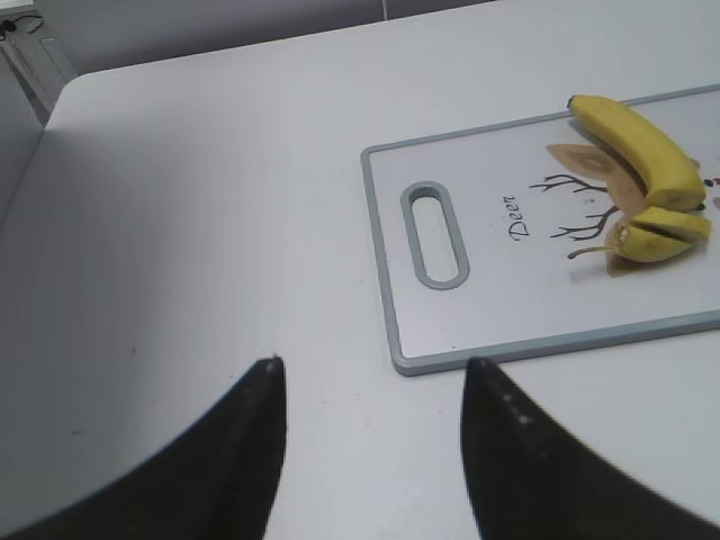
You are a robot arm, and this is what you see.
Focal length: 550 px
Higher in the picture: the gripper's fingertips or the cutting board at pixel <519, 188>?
The cutting board at pixel <519, 188>
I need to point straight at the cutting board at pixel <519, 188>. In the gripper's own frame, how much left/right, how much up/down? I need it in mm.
Right by 122 mm; down by 40 mm
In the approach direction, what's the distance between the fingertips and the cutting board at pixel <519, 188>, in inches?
13.0 in
